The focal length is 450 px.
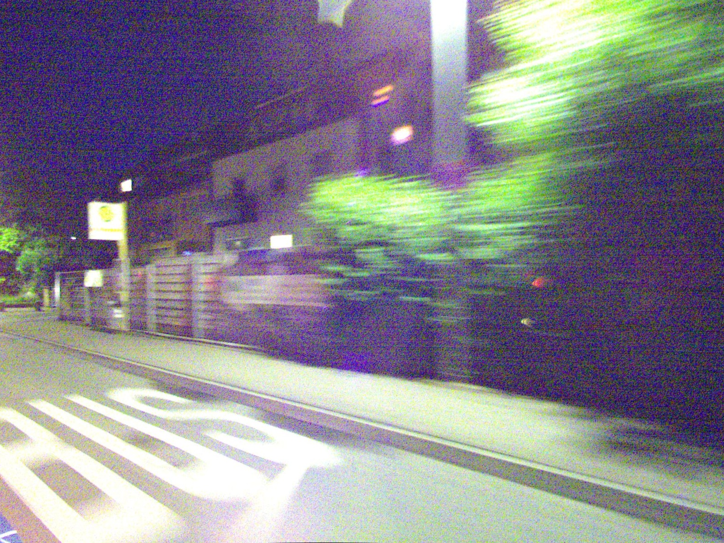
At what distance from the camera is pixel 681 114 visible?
14.0 feet

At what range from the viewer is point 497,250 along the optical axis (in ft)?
18.3

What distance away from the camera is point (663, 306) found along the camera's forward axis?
467cm

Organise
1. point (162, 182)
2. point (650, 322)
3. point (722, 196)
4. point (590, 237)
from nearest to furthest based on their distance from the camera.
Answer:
1. point (722, 196)
2. point (650, 322)
3. point (590, 237)
4. point (162, 182)

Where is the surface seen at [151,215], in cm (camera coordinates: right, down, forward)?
(-1420, -368, 2948)

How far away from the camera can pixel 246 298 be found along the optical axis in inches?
342

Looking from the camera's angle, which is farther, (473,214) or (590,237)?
(473,214)

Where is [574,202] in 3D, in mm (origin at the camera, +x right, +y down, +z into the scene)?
(2549, -805, 5648)

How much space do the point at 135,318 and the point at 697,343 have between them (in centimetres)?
1162

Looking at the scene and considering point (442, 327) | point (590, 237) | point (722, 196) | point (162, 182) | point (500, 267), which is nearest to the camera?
point (722, 196)

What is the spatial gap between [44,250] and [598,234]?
103ft

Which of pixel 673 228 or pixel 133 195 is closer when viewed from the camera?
pixel 673 228

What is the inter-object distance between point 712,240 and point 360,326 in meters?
4.13

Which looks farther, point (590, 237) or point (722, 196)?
point (590, 237)

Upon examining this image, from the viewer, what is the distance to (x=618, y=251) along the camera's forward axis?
16.4ft

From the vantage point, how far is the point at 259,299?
843 cm

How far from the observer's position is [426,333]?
6.19 metres

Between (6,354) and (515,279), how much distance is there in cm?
1007

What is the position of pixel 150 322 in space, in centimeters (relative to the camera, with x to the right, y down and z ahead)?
(-535, 125, 1101)

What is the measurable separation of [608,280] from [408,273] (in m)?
2.39

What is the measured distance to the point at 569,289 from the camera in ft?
17.1

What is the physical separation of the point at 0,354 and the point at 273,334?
610 cm

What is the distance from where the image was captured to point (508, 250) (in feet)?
18.2
